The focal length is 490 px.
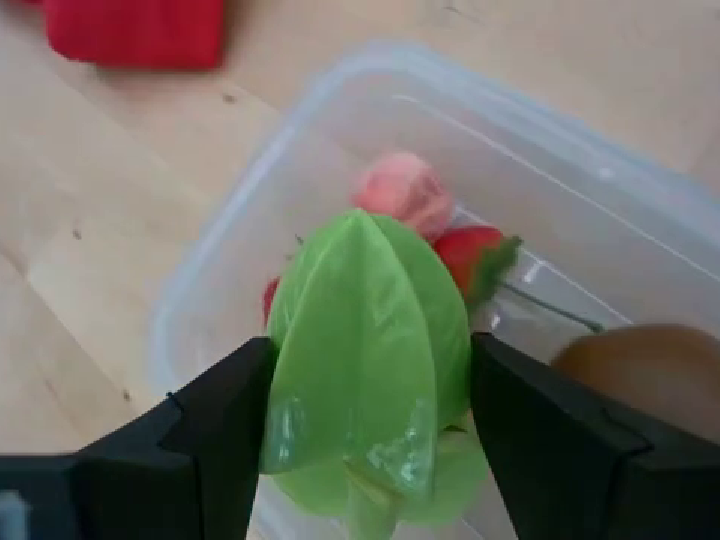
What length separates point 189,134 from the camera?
0.215m

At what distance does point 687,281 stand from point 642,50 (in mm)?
75

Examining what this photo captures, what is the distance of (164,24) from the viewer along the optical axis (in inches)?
7.97

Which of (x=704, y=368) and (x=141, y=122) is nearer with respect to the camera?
(x=704, y=368)

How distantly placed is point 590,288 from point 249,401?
0.386 feet

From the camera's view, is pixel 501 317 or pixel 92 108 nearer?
pixel 501 317

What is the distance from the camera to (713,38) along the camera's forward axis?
0.511 ft

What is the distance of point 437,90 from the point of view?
18.1 centimetres

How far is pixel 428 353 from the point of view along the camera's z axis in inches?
3.55

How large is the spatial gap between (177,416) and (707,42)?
0.182 meters

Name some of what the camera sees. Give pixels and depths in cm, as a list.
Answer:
- star fruit (368, 360): 9.2 cm
- green leaf (491, 270): 15.5 cm

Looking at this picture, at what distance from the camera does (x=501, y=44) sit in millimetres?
176

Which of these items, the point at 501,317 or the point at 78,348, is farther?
the point at 78,348

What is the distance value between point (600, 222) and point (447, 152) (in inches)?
2.16

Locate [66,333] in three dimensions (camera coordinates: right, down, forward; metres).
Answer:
(-0.140, 0.030, 0.220)

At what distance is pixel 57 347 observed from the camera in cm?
22.0

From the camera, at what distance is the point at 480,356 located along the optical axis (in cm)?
9.7

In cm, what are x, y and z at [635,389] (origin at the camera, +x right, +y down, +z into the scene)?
(6.2, 2.7, 11.5)
